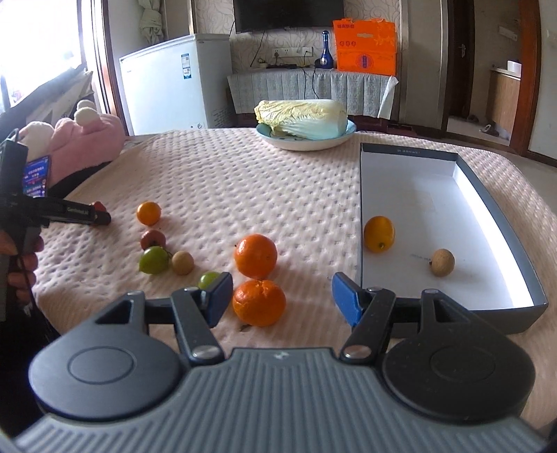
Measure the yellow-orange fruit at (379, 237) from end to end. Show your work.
Real span ≈ 3.6 cm
Endpoints: (379, 215), (379, 253)
Span in pixels = 253 - 215 = 38 px
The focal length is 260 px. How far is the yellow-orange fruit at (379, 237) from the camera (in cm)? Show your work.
Depth = focal length × real span / span in pixels = 260 × 3.6 / 38 = 24.6 cm
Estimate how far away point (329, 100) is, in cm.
46.1
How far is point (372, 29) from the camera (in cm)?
124.2
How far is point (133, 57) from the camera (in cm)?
153.5
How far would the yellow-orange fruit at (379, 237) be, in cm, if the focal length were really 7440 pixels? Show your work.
Depth = focal length × real span / span in pixels = 7440 × 3.6 / 38 = 704.8 cm
